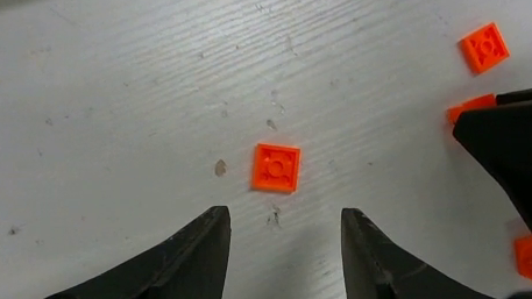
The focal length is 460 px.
Question: the orange lego brick at (276, 162), width
[meters]
Answer: 0.016 m

Question: What's the depth to the orange lego brick at (276, 162)?
(a) 0.169 m (b) 0.083 m (c) 0.343 m
Answer: a

